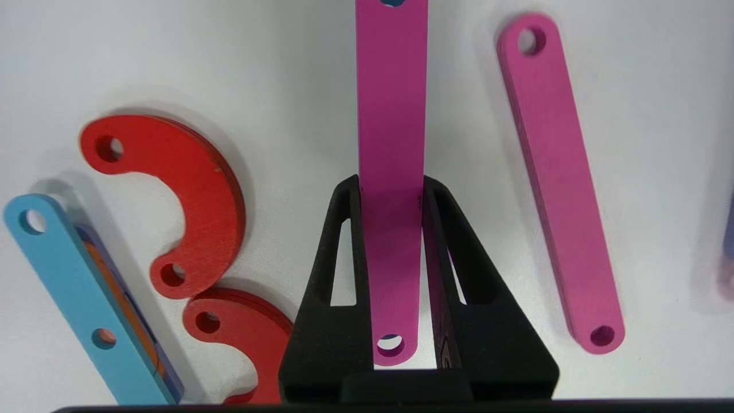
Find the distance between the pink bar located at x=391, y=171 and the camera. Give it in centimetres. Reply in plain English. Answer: Relative to the camera, the pink bar located at x=391, y=171 sits at a depth of 11.3cm.
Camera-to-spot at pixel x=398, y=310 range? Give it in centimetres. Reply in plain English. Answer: The camera sees the spot at pixel x=398, y=310 at a depth of 12.9cm.
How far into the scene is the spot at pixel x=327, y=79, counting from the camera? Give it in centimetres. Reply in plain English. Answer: In this image, the depth of the spot at pixel x=327, y=79 is roughly 12.7cm.
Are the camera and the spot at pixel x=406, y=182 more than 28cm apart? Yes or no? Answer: No
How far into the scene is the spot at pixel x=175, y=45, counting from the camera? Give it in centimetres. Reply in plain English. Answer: Measured from the camera, the spot at pixel x=175, y=45 is 12.6cm away.
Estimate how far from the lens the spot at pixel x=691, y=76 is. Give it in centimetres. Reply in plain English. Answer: From the viewpoint of this photo, the spot at pixel x=691, y=76 is 12.3cm away.
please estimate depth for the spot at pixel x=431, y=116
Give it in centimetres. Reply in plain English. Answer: The range from the camera to the spot at pixel x=431, y=116 is 12.9cm.
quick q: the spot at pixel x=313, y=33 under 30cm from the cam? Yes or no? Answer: Yes
